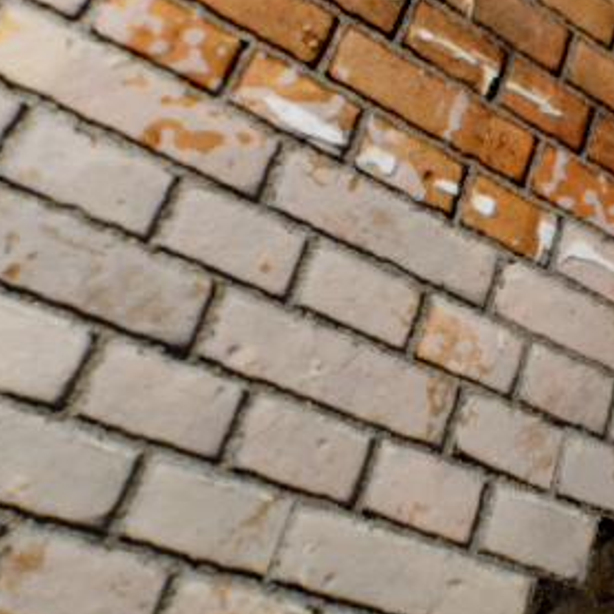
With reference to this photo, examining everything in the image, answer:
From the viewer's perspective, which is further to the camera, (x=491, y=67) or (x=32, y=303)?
(x=491, y=67)

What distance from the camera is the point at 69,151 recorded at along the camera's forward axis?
0.77 meters

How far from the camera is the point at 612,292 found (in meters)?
0.94

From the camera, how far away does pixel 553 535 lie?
843 millimetres

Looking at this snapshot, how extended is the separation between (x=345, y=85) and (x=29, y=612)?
25.2 inches

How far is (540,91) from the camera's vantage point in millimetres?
945

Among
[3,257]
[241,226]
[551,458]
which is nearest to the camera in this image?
[3,257]

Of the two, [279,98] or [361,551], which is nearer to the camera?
[361,551]

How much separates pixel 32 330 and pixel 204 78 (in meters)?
0.32

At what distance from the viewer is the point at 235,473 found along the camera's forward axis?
0.77 m

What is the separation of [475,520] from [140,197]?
53 cm

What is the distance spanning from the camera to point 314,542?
30.8 inches

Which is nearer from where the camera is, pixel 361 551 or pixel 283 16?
pixel 361 551

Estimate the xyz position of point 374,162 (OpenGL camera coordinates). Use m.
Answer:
(0.09, 0.18, -0.86)

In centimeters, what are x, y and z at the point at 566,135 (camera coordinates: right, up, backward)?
(37, 25, -95)

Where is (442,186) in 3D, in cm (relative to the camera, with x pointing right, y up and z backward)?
(18, 16, -89)

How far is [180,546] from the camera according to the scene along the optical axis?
0.75 meters

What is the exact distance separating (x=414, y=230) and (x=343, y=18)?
281 mm

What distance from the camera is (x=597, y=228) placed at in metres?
0.95

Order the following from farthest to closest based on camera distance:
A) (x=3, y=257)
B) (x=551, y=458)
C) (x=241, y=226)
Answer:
(x=551, y=458) → (x=241, y=226) → (x=3, y=257)

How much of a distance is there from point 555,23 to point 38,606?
94 cm

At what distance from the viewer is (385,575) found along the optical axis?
79 centimetres

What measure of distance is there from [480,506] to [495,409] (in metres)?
0.12
